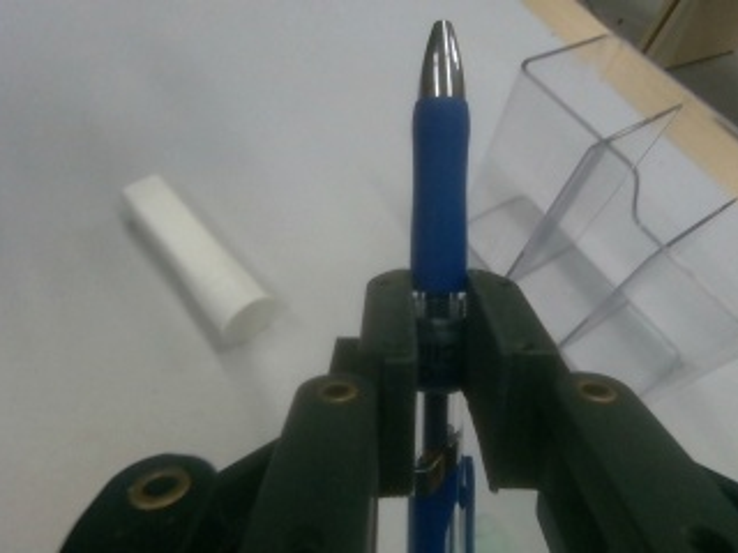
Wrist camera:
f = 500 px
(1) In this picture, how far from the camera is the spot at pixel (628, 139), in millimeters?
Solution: 188mm
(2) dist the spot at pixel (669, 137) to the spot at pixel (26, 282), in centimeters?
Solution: 28.3cm
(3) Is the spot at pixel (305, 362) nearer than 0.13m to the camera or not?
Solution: no
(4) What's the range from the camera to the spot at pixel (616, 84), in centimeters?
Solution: 21.3cm
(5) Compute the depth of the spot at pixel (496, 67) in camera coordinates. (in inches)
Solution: 14.2in
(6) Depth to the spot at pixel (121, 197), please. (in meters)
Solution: 0.236m
